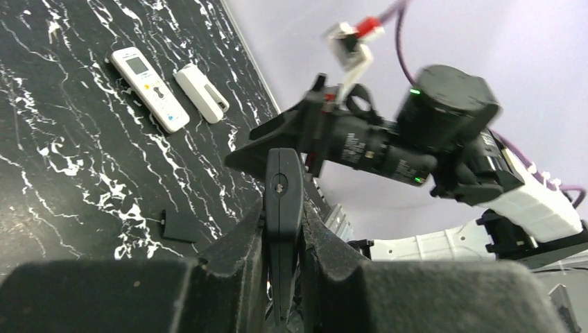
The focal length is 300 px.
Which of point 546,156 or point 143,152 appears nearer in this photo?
point 143,152

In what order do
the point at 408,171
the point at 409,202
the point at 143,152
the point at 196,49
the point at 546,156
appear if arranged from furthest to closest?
the point at 409,202
the point at 546,156
the point at 196,49
the point at 143,152
the point at 408,171

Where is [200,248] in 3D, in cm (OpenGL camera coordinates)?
(-12.7, -11.3, -42.8)

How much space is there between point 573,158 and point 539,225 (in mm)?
378

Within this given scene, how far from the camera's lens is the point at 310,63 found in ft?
2.569

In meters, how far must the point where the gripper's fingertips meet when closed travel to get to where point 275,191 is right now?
0.044

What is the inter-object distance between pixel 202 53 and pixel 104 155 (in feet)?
1.089

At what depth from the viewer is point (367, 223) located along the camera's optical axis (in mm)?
877

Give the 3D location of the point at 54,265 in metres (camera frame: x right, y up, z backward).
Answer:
(-0.027, -0.011, -0.034)

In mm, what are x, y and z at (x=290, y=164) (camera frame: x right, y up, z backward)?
(1, 2, -109)

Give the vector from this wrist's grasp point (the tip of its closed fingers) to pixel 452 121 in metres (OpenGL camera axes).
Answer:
(0.136, 0.057, -0.094)

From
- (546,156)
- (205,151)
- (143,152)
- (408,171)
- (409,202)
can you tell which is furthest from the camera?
(409,202)

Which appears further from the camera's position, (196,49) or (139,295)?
(196,49)

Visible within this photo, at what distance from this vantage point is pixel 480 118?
0.251 metres

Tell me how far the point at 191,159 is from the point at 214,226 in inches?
4.39

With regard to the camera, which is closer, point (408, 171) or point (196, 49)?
point (408, 171)

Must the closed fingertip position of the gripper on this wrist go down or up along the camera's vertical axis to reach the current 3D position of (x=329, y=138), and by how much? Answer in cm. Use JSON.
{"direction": "up", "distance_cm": 4.7}

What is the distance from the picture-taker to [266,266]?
10.4 centimetres

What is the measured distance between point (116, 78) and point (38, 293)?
18.17 inches

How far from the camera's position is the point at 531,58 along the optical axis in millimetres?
598

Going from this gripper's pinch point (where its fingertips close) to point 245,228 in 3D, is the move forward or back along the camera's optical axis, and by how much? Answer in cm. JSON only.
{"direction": "back", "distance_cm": 4.5}

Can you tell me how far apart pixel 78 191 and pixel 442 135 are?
1.214 ft

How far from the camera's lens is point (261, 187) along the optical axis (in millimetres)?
605

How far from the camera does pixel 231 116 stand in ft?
2.006

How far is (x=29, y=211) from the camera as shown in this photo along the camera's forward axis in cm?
28.1

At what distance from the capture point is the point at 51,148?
31.6 cm
